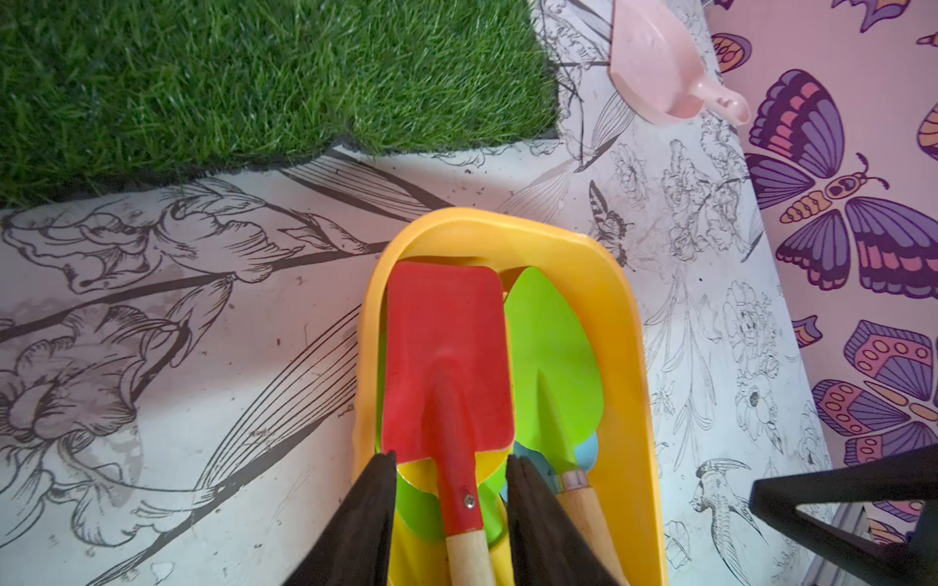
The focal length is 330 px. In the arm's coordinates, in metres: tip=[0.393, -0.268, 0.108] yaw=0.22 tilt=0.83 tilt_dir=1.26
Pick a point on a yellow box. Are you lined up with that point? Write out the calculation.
Yellow box: at (457, 235)
Going straight down, the gripper lands at: (394, 440)
Offset right in the picture ≈ 0.023 m
Offset up in the picture ≈ 0.086 m
Picture right, in the arm's axes = (cos(yaw), sin(yaw)) = (cos(0.22), sin(0.22)) = (0.976, 0.218)
Picture up, in the arm's axes = (-sin(yaw), cos(yaw)) = (-0.218, 0.976)
Move = offset right * picture right + offset up * picture up = 0.023 * (0.976, 0.218) + 0.086 * (-0.218, 0.976) = (0.004, 0.089) m
New position = tip + move = (0.393, -0.268) + (0.004, 0.089) = (0.397, -0.179) m
Length of the move = sqrt(0.004^2 + 0.089^2) = 0.089 m
Lined up (within 0.02 m)? 0.089 >= 0.02, so no
